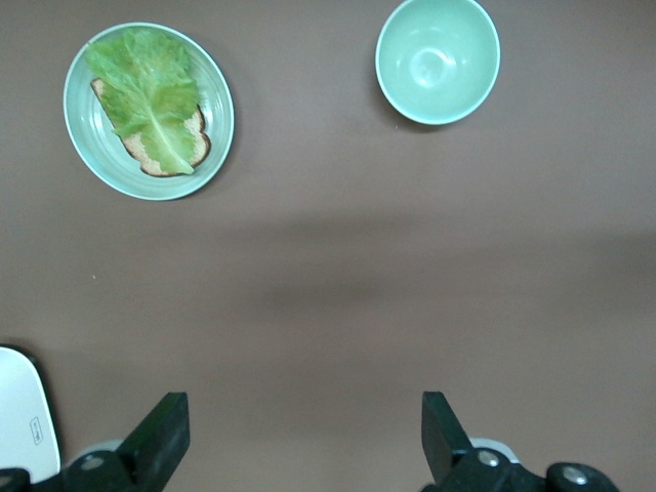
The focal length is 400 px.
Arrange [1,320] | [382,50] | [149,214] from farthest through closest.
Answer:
[1,320] > [149,214] > [382,50]

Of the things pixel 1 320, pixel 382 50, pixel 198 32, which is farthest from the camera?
pixel 1 320

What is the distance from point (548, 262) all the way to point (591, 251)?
0.058m

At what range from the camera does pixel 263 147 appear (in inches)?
19.53

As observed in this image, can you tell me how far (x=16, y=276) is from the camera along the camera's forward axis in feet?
1.752

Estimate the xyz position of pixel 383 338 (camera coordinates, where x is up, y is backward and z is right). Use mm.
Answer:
(-124, -556, 74)

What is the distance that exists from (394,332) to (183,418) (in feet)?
1.421

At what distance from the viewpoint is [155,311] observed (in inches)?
21.52

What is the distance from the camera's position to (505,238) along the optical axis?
1.713ft

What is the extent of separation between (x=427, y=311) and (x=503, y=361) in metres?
0.137

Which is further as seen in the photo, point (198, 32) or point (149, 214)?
point (149, 214)

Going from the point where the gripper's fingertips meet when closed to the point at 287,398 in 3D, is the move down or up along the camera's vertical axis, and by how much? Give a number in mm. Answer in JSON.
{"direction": "down", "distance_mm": 153}

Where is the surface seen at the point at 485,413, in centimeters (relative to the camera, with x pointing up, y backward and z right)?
(-24.1, -58.4, 22.8)

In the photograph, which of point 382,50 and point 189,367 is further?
point 189,367

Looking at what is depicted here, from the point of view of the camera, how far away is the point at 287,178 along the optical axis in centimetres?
50.5

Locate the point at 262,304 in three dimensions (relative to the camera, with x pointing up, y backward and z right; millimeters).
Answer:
(-75, -544, -93)

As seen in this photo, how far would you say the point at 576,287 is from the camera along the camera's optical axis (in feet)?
1.765

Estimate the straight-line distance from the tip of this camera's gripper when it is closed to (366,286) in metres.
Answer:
0.379

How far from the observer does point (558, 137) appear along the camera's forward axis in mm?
492

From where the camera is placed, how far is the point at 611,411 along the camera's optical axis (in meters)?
0.583

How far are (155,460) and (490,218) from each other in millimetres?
485

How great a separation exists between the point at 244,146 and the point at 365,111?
0.156 metres

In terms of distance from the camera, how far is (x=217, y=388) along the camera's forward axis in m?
0.575

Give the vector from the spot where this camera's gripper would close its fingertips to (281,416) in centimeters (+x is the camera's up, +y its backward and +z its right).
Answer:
(-18.3, -42.1, -6.3)

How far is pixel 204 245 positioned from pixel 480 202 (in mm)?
364

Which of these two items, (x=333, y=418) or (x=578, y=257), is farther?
(x=333, y=418)

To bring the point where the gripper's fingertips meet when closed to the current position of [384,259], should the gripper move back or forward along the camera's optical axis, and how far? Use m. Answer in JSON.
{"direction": "forward", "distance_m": 0.365}
